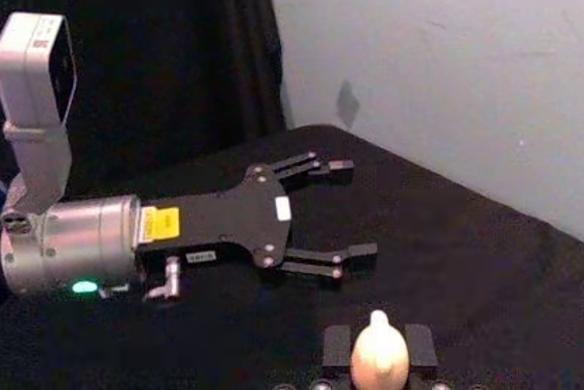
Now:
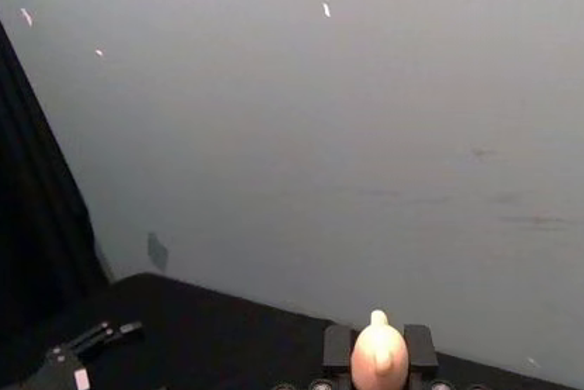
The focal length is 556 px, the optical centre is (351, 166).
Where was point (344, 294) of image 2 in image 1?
[575, 194]
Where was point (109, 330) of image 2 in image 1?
[315, 162]
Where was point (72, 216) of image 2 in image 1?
[266, 51]
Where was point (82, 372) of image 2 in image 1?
[283, 200]
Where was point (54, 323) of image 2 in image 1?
[235, 152]
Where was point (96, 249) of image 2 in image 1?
[282, 92]
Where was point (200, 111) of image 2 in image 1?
out of view
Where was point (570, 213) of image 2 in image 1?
out of view
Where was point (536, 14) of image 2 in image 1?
out of view
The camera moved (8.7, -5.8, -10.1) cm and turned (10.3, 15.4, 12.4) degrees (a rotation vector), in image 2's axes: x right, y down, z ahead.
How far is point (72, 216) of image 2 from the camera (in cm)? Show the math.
Match in image 1: (266, 51)
Lens distortion: small
Without the rotation = (266, 51) rotated by (-10.3, -15.4, -12.4) degrees = (92, 186)
Shift in y = 186 - 216 = -30 px
Pixels from centre = 186 - 166 = 20 px
Depth = (focal length * move down - pixels from centre * move ahead) / shift = (556 * (-5.8) - 20 * (-10.1)) / (-30) = (-3224.8 - (-202)) / (-30) = -3022.8 / (-30) = 100.8 cm
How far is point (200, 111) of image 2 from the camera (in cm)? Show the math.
Match in image 1: out of view, so can't triangulate
Depth by eye ≈ 68.3 cm
